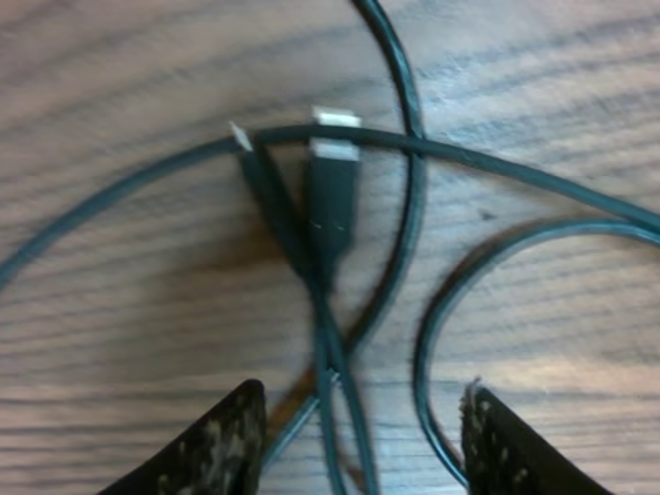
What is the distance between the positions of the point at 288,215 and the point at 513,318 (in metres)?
0.07

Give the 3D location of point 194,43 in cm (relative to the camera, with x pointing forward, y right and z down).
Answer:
(12.6, -3.7, -5.6)

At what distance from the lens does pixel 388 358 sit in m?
0.14

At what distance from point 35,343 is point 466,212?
13.4cm

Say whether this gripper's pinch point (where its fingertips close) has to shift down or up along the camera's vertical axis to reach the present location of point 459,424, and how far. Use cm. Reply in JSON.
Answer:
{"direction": "down", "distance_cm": 2.3}

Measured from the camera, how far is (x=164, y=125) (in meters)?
0.13

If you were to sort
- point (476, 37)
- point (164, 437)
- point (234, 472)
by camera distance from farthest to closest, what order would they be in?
point (164, 437) → point (476, 37) → point (234, 472)

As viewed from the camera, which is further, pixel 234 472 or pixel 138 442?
pixel 138 442

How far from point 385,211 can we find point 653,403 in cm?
10.9

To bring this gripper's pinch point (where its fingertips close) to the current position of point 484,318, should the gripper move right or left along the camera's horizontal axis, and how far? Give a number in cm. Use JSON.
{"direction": "right", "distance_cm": 4.0}

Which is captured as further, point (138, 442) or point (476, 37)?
point (138, 442)

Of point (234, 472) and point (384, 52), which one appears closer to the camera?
point (234, 472)

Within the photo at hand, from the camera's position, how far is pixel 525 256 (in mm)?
131

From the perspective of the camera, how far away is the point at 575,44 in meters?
0.12

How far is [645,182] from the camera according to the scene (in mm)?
126

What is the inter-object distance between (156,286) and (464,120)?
0.10 meters

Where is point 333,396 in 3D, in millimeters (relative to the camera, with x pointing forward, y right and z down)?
(139, 1, 46)

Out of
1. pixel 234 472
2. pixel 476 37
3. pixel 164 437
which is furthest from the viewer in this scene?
pixel 164 437

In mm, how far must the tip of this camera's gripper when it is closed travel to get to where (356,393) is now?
45

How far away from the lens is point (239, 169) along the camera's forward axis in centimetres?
13.0

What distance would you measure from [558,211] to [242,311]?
3.91 inches

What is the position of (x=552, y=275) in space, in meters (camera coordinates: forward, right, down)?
(0.131, 0.068, 0.009)

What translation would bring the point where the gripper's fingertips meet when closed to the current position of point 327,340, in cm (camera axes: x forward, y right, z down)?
(4.0, -0.8, -0.6)

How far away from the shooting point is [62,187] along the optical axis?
0.13 metres

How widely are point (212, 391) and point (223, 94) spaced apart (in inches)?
3.45

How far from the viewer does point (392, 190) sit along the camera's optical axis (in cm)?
12.9

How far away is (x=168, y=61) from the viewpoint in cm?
12.7
